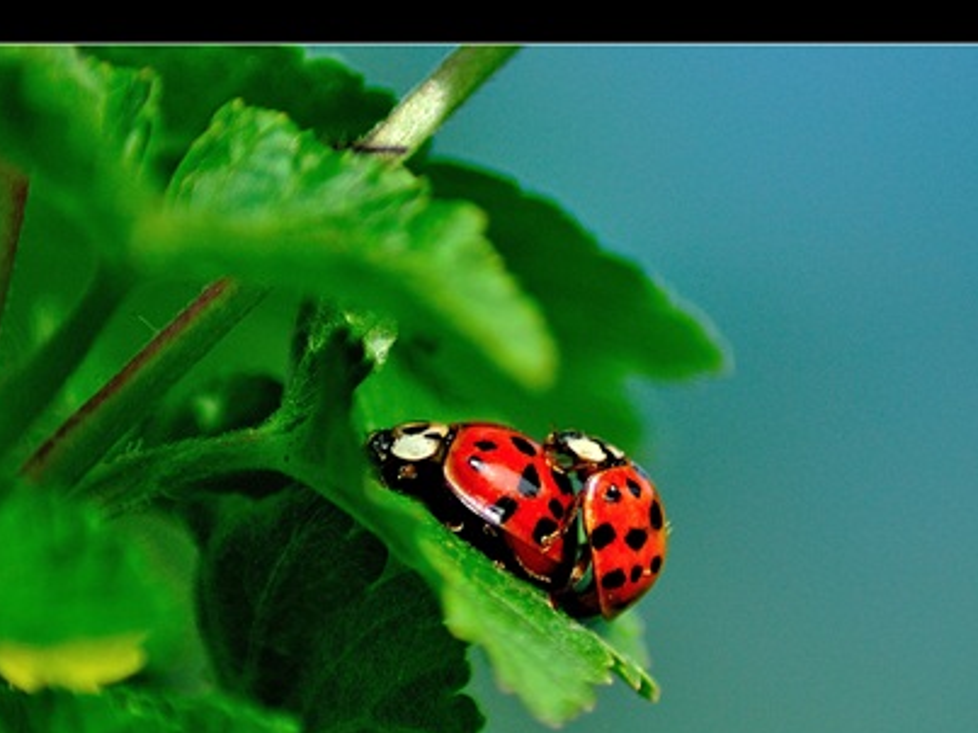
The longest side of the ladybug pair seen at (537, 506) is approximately 1 centimetre.
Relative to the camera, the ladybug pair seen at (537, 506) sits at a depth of 8 centimetres.
